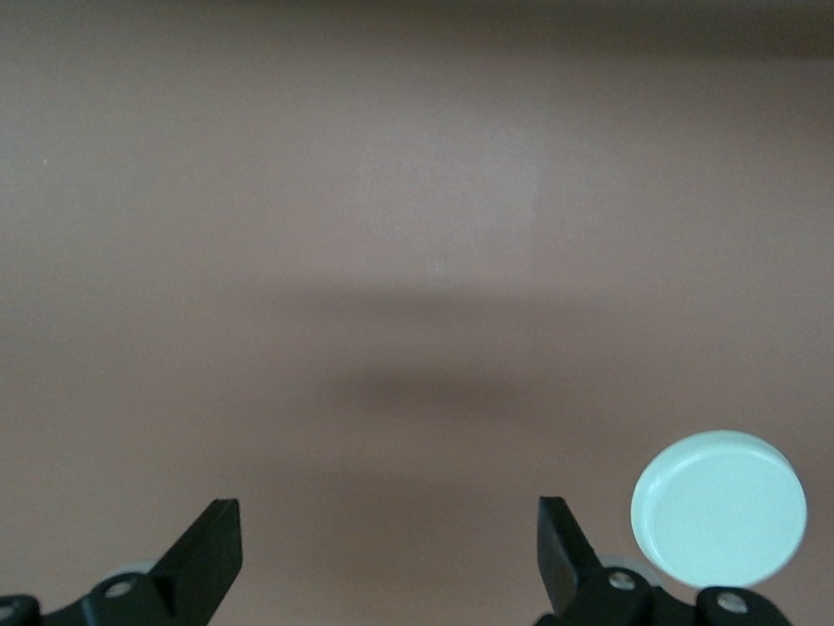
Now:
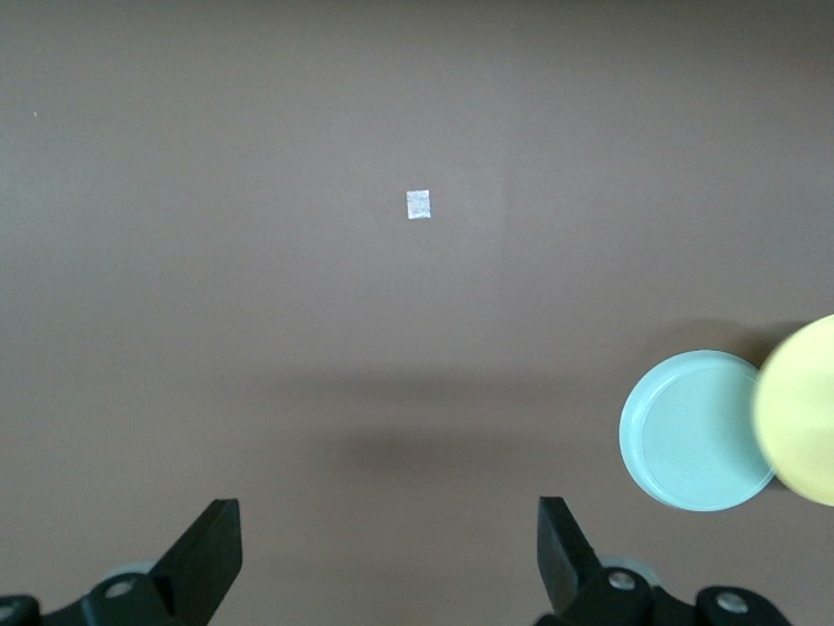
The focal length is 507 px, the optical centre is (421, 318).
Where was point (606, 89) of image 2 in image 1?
[645, 160]
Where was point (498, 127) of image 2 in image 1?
[526, 196]
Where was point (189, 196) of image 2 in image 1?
[202, 255]
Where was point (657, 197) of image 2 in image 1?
[691, 277]
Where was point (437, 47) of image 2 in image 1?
[464, 108]
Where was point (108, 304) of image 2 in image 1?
[122, 360]
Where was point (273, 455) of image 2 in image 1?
[284, 513]
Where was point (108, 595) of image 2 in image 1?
on the gripper
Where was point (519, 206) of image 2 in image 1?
[543, 281]
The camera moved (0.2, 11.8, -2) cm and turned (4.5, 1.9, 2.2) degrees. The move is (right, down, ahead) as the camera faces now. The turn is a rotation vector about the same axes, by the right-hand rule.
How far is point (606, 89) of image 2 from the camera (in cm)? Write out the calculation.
Same point in image 1: (645, 160)
Lens distortion: small
Without the rotation = (645, 160) rotated by (-4.5, -1.9, -2.2) degrees = (615, 197)
Parallax in y = 197 - 89 = 108 px
Pixels from centre = 197 - 318 = -121 px
Depth = (focal length * move down - pixels from centre * move ahead) / parallax = (507 * 11.8 - (-121) * (-2)) / 108 = (5982.6 - 242) / 108 = 5740.6 / 108 = 53.2 cm
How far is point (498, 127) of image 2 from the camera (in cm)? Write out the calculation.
Same point in image 1: (526, 196)
Lens distortion: small
Without the rotation = (526, 196) rotated by (-4.5, -1.9, -2.2) degrees = (503, 235)
Parallax in y = 235 - 127 = 108 px
Pixels from centre = 235 - 318 = -83 px
Depth = (focal length * move down - pixels from centre * move ahead) / parallax = (507 * 11.8 - (-83) * (-2)) / 108 = (5982.6 - 166) / 108 = 5816.6 / 108 = 53.9 cm
